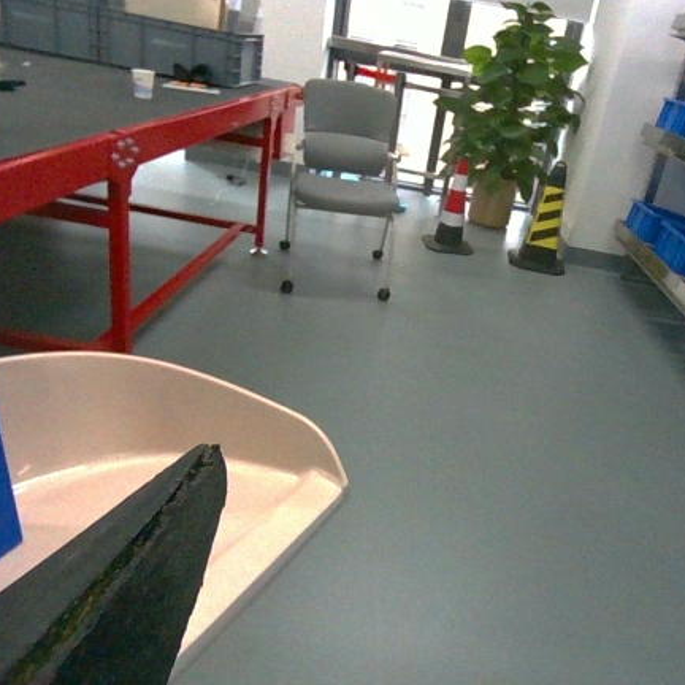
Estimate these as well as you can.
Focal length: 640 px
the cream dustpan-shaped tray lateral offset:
0.18 m to the left.
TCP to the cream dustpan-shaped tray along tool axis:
0.17 m.
